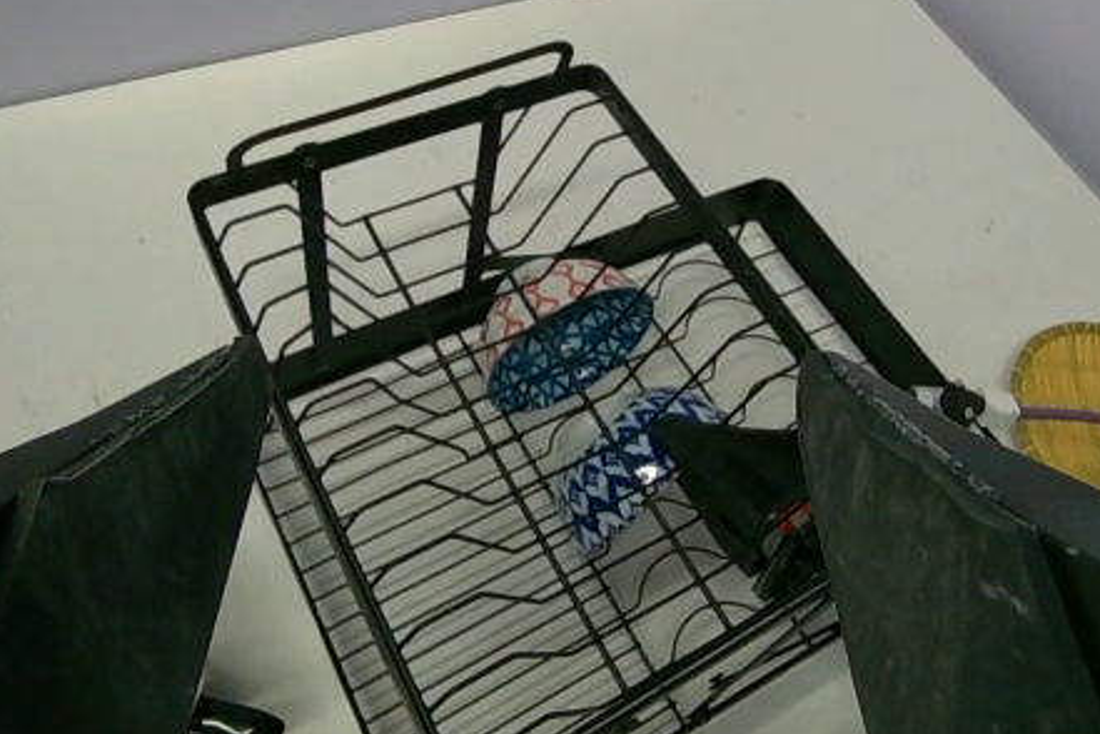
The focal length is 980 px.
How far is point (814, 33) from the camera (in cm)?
91.8
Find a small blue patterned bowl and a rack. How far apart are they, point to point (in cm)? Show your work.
Small blue patterned bowl: at (607, 488), depth: about 51.8 cm
Rack: at (517, 670), depth: about 53.9 cm
Offset in the image plane: about 11.7 cm
Depth offset = 53.9 - 51.8 = 2.1 cm
Total distance = sqrt(offset in the image plane^2 + depth offset^2) = sqrt(11.7^2 + 2.1^2) = 11.9 cm
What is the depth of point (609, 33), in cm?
87.3
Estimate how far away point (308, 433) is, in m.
0.602
